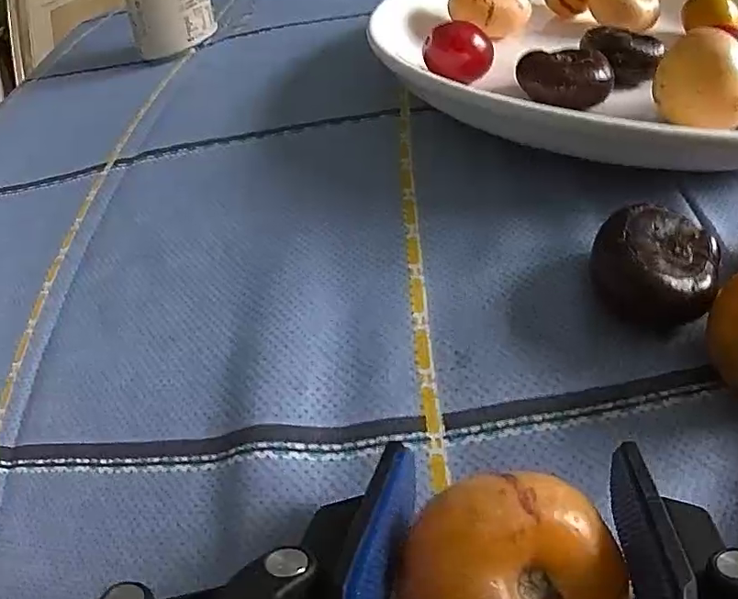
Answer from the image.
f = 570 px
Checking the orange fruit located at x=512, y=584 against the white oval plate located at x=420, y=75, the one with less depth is the orange fruit.
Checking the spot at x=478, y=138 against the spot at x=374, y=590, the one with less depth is the spot at x=374, y=590.
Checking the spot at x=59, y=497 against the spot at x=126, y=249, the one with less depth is the spot at x=59, y=497.
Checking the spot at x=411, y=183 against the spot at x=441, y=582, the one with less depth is the spot at x=441, y=582.
